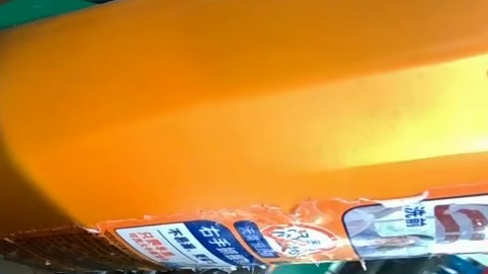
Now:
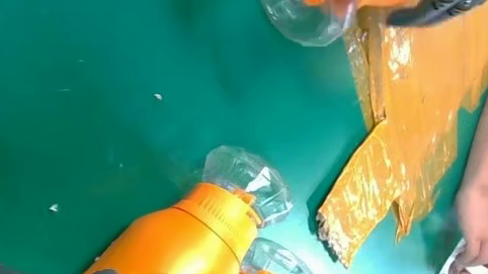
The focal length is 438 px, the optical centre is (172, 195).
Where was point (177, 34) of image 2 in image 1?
out of view
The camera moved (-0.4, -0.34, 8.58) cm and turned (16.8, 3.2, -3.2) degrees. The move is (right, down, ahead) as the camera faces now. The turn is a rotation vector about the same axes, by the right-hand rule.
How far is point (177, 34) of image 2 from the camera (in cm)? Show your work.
In image 1: out of view, so can't triangulate
Estimated depth: about 25.3 cm
